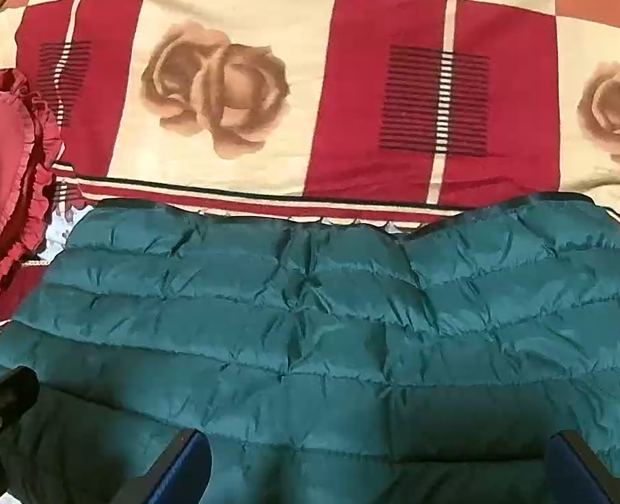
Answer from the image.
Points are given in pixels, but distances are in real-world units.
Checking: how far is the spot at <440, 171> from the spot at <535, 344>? Approx. 11.2 in
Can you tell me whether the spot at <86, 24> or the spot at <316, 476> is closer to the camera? The spot at <316, 476>
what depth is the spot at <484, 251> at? Approx. 9.7 in
